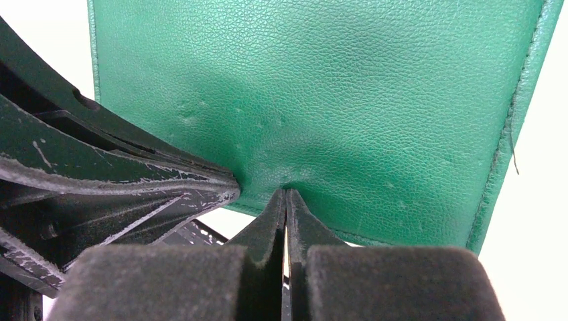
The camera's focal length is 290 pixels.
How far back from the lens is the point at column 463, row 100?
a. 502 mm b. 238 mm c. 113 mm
c.
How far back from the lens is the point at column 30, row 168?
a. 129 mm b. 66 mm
b.
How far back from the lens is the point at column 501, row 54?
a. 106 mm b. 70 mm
a.
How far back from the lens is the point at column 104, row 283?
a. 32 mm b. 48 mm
a.
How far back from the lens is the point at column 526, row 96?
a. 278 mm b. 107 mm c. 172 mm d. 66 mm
b.
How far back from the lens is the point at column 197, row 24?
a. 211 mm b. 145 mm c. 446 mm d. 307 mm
b.
